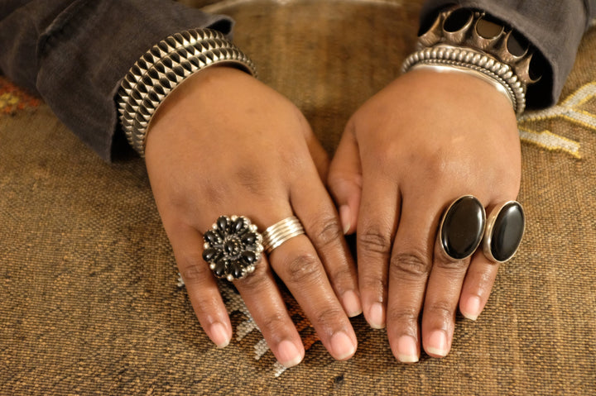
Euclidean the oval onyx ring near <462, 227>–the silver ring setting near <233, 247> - 11cm
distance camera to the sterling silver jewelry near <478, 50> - 33cm
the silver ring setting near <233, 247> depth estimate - 28cm
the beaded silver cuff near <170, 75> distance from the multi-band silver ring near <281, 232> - 10cm
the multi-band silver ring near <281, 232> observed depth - 29cm
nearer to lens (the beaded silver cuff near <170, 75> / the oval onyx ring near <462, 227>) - The oval onyx ring
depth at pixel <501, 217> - 27cm
